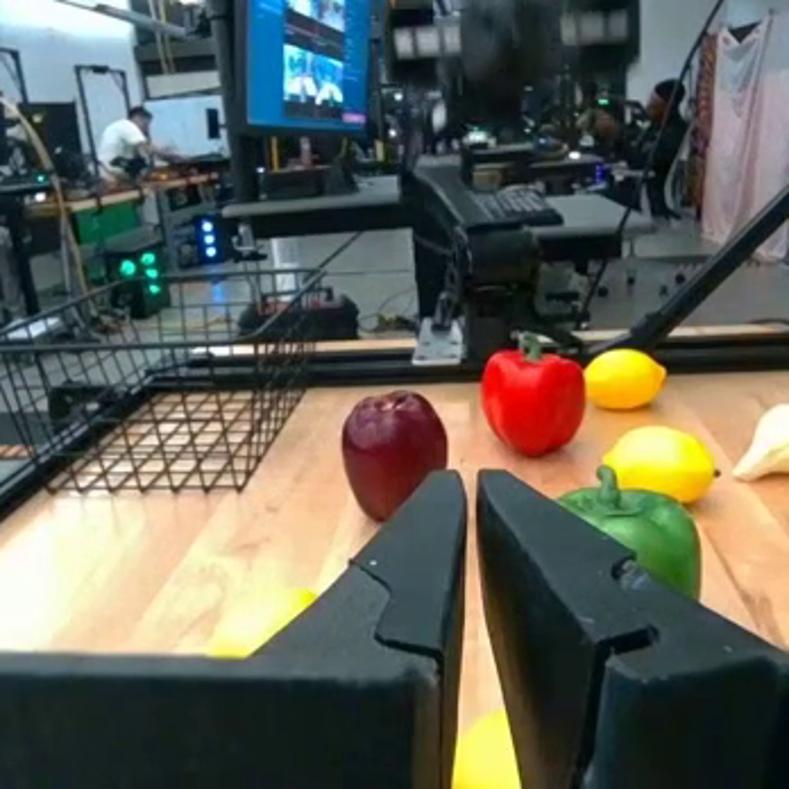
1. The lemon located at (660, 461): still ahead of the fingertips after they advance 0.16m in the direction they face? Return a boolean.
True
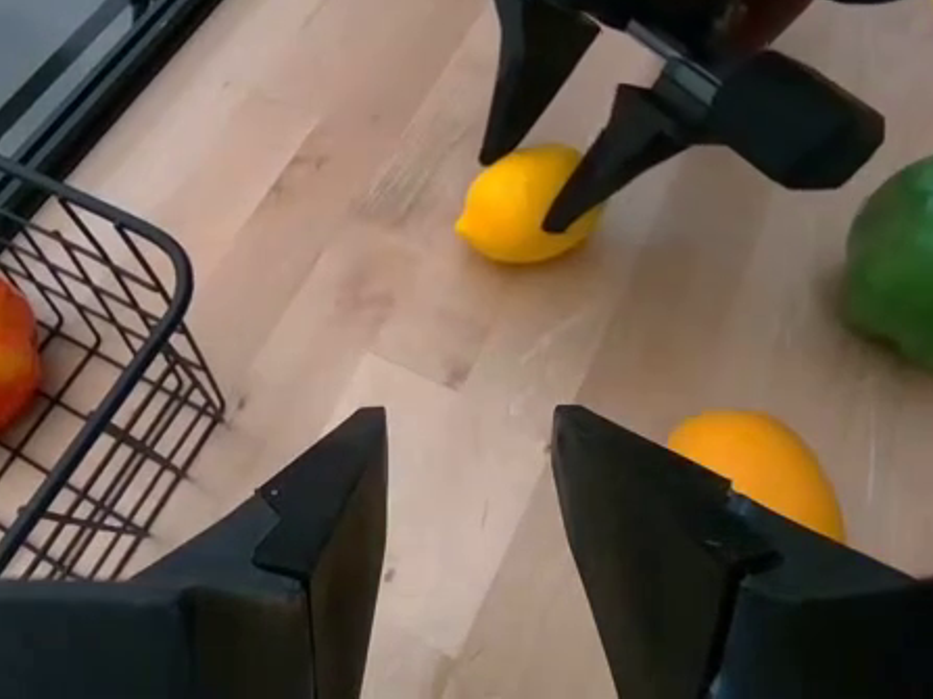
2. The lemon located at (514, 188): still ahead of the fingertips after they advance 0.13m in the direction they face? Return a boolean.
True
